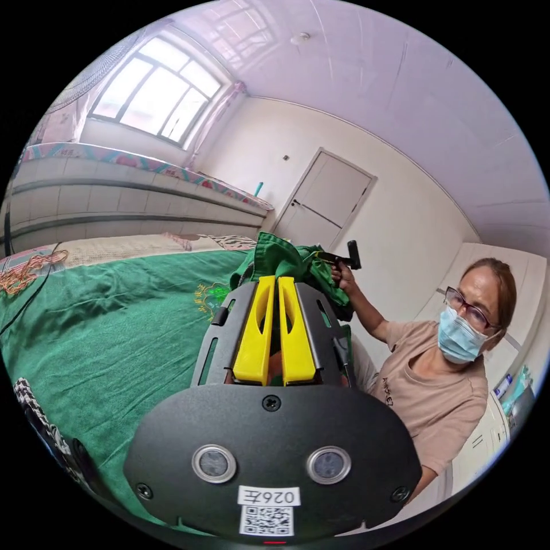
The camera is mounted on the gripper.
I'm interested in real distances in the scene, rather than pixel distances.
(1) How far do you reckon point 411,231 is from point 337,213?
Solution: 5.0 ft
(2) Let me know the depth of point 399,185.
Solution: 7.4 ft
(3) Find which of point 145,282 and point 164,189 lies farther from the camera.
Solution: point 164,189
(4) What's the 3D distance point 164,189 to point 275,145?
Solution: 9.2 ft
(5) From where the camera stands, is point 224,207 or point 411,231 closer?
Solution: point 224,207
(6) Give me the depth of point 275,145.
Solution: 9.0 ft
(7) depth of point 337,213
Solution: 9.3 ft
